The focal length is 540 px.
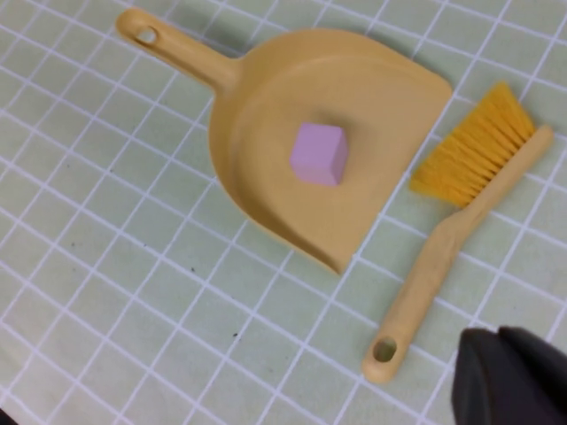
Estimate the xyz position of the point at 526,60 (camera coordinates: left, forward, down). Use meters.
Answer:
(-0.195, 0.432, -0.130)

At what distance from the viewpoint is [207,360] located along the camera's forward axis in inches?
16.72

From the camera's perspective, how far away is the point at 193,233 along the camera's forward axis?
46.0 cm

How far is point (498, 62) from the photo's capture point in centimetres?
43.8

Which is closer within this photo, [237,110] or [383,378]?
[383,378]

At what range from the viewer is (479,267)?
0.398m

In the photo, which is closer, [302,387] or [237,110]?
[302,387]

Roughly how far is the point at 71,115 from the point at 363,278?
323mm

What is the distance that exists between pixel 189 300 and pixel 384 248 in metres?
0.164

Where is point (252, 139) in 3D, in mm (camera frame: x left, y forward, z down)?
(26, 471, -74)

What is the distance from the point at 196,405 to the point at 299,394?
0.268 ft

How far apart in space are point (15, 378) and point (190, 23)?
0.357m

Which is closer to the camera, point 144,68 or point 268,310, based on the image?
point 268,310

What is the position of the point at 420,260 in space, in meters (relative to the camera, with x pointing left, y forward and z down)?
(-0.101, 0.395, 0.027)

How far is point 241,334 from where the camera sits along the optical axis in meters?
0.425

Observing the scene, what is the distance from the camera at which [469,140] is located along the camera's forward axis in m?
0.418

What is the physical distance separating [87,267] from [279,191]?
0.182 meters

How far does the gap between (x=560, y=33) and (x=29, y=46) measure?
501mm

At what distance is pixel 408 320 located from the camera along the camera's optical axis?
383mm

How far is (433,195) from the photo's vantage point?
0.417m

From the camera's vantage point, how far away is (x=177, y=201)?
0.471 metres
